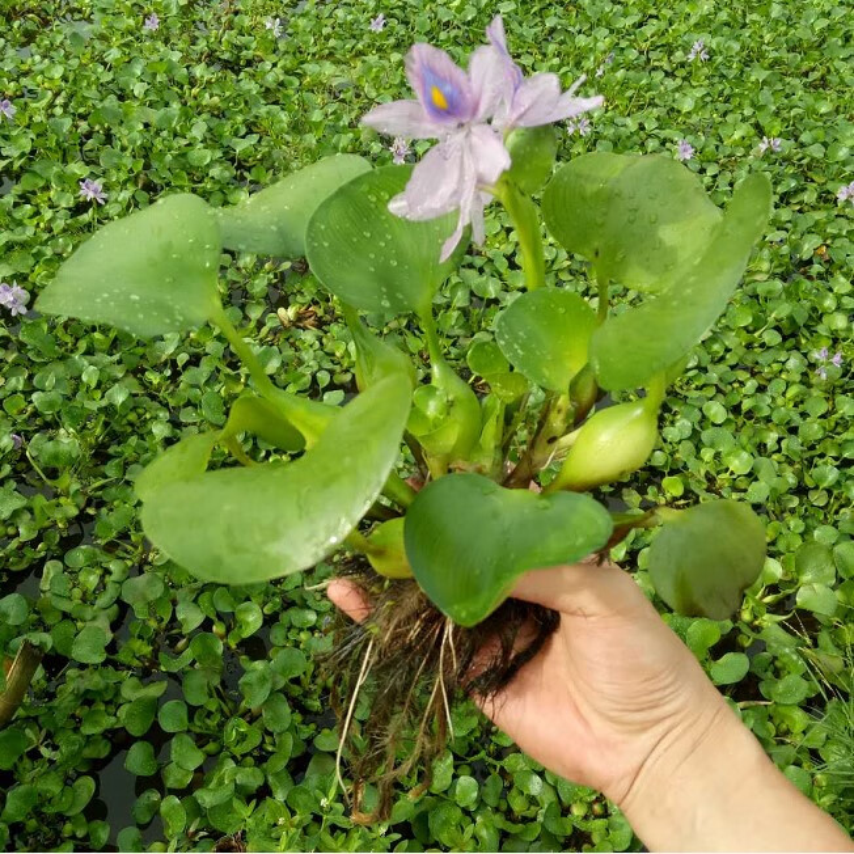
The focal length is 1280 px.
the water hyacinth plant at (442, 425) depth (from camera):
0.64 m.
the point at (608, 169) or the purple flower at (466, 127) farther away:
The point at (608, 169).
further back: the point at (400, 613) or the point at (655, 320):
The point at (400, 613).
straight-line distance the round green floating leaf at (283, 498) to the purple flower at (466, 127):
0.17 m.
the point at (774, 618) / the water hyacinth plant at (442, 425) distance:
0.37 m.
